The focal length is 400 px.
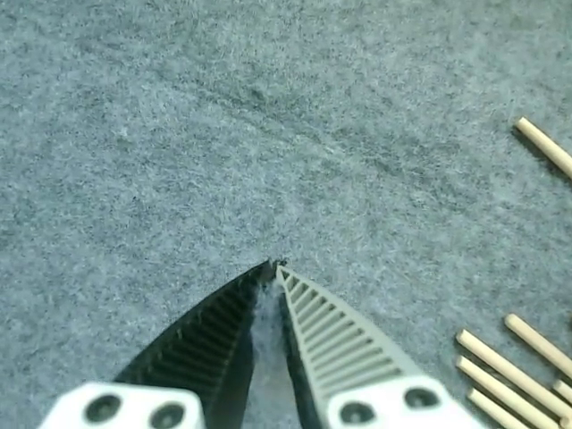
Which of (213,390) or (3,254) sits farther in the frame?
(3,254)

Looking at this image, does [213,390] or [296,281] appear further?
[296,281]

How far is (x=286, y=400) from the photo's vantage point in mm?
156

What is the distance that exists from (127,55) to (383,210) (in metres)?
0.129

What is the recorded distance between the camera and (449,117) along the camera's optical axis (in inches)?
6.53

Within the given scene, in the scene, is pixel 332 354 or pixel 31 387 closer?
pixel 332 354

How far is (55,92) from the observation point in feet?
0.580

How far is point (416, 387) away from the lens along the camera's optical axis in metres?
0.076

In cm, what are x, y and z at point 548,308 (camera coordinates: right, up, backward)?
(10.3, -3.7, -15.9)

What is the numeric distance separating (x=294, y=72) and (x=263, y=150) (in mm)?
36

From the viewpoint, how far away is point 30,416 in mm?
166

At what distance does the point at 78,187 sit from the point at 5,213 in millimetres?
34

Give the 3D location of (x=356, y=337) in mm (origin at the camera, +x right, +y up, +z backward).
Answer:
(17, -29, -96)

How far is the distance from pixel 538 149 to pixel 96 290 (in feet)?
0.622

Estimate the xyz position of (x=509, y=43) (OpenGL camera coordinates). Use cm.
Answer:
(9.3, 7.1, -16.8)

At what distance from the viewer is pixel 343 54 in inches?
6.70

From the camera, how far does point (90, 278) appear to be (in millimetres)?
169

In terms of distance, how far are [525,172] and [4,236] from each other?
0.218 metres

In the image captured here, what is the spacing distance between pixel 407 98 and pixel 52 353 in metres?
0.181

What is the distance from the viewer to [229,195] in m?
0.168

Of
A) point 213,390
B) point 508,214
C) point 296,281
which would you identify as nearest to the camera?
point 213,390

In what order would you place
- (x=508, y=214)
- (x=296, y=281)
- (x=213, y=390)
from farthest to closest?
(x=508, y=214)
(x=296, y=281)
(x=213, y=390)

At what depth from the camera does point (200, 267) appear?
0.166 m
